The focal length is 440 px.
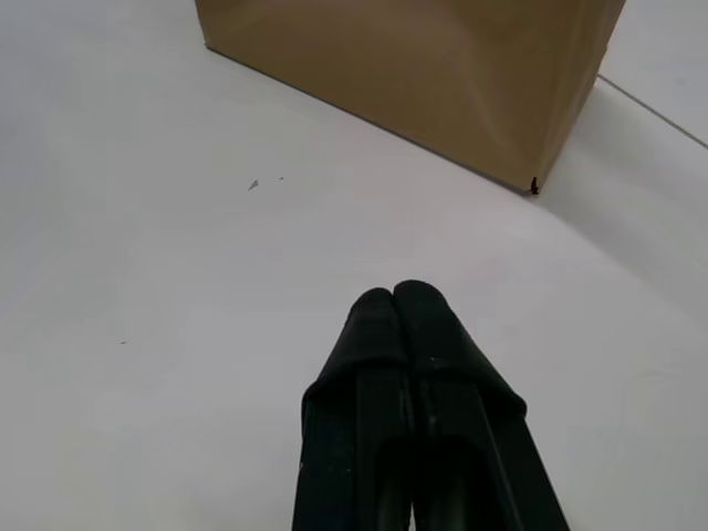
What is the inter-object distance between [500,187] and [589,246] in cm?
5.1

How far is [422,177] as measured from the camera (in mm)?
222

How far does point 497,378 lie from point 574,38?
5.81 inches

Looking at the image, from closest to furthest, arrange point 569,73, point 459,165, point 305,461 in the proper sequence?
1. point 305,461
2. point 569,73
3. point 459,165

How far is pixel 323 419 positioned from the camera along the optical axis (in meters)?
0.06

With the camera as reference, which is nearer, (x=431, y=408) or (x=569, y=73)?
(x=431, y=408)

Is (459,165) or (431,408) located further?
(459,165)

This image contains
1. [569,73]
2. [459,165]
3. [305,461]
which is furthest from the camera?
[459,165]

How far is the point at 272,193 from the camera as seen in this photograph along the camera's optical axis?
0.21m

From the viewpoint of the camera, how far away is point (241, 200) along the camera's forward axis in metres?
0.21

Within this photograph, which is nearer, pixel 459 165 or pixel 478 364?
pixel 478 364

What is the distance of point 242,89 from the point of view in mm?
248

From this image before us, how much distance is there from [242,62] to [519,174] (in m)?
0.17

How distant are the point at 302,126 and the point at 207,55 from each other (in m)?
0.08

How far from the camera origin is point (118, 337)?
0.549 ft

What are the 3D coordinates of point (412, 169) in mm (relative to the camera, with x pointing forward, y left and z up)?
(225, -32, 49)

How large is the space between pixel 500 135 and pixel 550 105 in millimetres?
26

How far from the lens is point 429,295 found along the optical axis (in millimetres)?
84

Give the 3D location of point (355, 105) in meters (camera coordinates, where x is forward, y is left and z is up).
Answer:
(0.235, -0.003, 0.086)

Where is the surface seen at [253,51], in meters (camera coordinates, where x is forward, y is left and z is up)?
(0.248, 0.054, 0.122)

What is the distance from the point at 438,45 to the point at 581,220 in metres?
0.11

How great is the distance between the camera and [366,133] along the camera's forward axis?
23.6 cm

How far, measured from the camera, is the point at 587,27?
0.15 m
